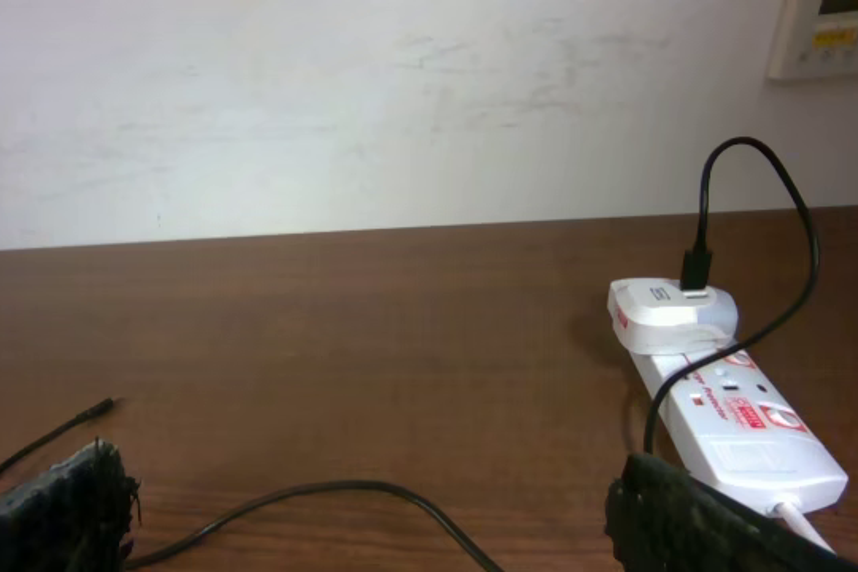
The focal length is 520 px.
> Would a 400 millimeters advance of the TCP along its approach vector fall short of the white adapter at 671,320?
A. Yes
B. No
B
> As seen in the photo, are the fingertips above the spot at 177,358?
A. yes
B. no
B
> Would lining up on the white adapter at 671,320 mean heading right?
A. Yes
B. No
A
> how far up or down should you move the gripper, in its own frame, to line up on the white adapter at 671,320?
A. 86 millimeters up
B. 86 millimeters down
B
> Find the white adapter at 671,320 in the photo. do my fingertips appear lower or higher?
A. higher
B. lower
B
